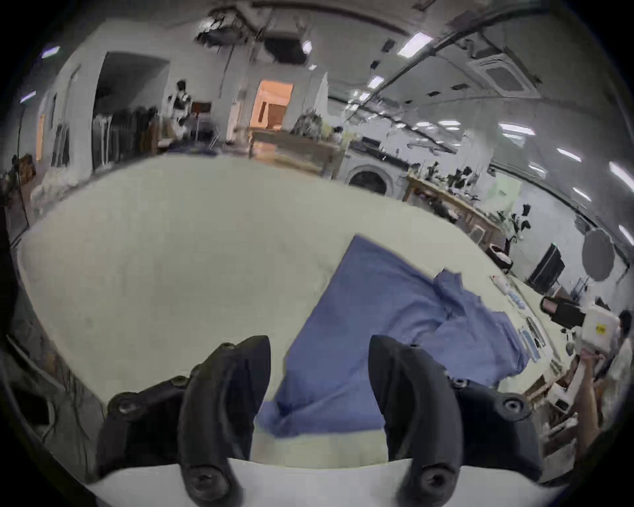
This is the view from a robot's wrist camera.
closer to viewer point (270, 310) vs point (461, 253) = Point (270, 310).
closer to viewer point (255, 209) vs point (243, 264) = Point (243, 264).
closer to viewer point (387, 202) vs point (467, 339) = Point (467, 339).
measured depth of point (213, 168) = 26.4 inches.
